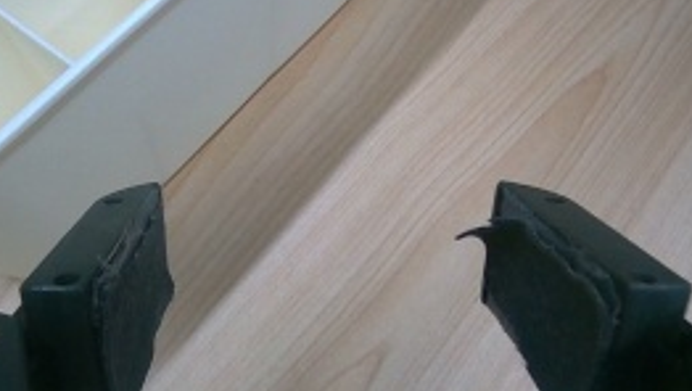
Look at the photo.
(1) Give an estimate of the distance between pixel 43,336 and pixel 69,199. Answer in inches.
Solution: Estimated: 3.3 in.
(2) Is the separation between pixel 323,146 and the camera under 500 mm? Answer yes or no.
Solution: yes
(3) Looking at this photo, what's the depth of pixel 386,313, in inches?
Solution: I'd say 7.1 in.
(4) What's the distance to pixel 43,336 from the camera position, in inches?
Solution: Roughly 2.7 in.
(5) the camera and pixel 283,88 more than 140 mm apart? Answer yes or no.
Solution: yes
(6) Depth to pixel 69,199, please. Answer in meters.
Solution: The camera is 0.145 m from pixel 69,199.
